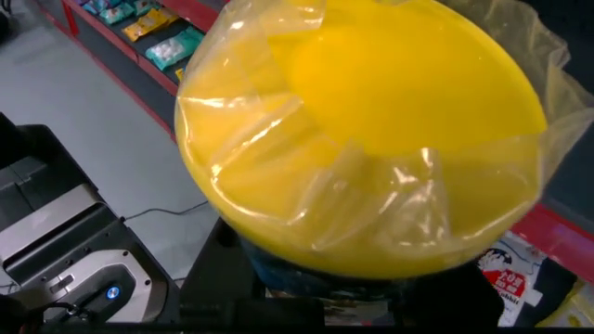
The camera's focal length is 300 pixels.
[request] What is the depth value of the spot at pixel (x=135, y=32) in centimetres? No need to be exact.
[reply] roughly 116 cm
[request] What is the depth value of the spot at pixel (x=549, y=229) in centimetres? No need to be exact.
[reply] roughly 29 cm
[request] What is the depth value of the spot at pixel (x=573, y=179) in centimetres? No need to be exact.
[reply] roughly 30 cm
